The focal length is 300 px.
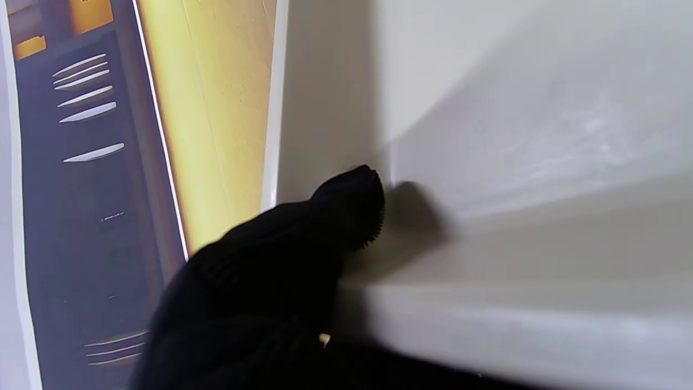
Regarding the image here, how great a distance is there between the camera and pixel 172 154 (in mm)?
366

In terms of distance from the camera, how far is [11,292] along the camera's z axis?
36.5 centimetres

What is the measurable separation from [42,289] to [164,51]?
344 millimetres

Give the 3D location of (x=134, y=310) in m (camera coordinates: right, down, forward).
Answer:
(-0.250, 0.136, 0.340)

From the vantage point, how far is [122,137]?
382mm

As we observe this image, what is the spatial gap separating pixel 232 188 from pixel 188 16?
240 millimetres

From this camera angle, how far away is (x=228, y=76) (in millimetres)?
369

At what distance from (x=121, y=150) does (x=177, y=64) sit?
13.3 centimetres

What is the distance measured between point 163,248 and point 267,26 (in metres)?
0.295

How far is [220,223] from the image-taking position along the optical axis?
1.115 feet

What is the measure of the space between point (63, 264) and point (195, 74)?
29.4 centimetres

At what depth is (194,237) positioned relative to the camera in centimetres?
34.2

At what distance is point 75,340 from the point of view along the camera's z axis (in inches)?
13.51

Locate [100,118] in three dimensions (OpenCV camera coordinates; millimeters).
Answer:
(-333, -103, 392)

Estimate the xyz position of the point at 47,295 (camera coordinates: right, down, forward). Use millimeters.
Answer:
(-379, 128, 358)

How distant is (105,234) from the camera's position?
0.358 meters

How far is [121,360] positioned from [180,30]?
16.37 inches

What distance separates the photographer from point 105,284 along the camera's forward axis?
34.7 centimetres
